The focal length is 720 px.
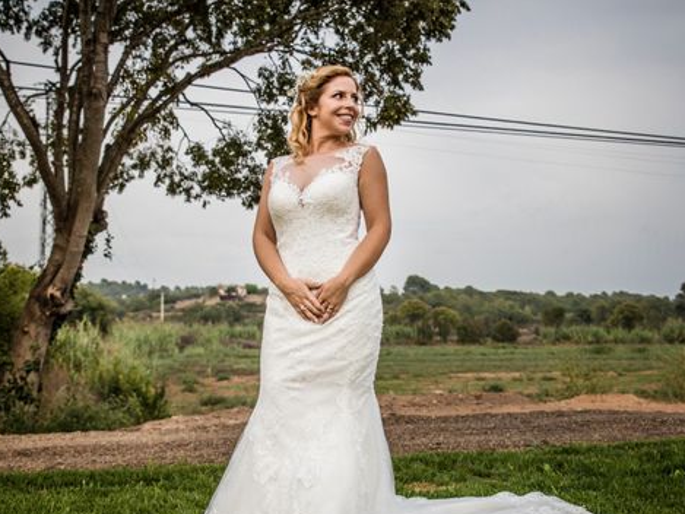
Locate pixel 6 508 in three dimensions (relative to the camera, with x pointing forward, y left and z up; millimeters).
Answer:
(5006, 2377, -1783)

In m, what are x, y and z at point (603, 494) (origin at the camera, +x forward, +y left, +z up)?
(5.46, -2.00, -1.82)

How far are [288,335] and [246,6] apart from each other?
837 cm

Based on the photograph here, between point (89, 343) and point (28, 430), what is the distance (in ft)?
13.6

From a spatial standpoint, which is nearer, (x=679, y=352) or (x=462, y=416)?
(x=462, y=416)

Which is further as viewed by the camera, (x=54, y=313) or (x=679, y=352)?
(x=679, y=352)

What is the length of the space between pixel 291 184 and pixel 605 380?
59.1 ft

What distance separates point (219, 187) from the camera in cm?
1316

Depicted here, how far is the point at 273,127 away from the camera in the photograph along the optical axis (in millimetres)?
13216

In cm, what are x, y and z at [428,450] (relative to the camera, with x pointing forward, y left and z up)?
(822, -99, -223)

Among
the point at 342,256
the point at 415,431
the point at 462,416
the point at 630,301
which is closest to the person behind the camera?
the point at 342,256

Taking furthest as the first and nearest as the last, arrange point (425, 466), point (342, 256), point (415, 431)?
point (415, 431) > point (425, 466) > point (342, 256)

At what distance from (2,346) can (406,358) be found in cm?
1828

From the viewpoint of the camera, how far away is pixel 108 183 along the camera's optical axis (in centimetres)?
1212

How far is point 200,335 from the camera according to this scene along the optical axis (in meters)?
29.4

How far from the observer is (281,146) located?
13.2 metres

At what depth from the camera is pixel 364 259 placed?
3907mm

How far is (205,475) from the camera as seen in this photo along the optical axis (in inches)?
250

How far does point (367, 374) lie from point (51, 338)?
9731 millimetres

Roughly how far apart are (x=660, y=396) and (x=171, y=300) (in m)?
32.6

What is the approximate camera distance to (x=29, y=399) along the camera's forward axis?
36.1 feet

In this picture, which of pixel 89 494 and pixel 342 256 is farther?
pixel 89 494

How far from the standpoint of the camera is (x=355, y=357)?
3852mm
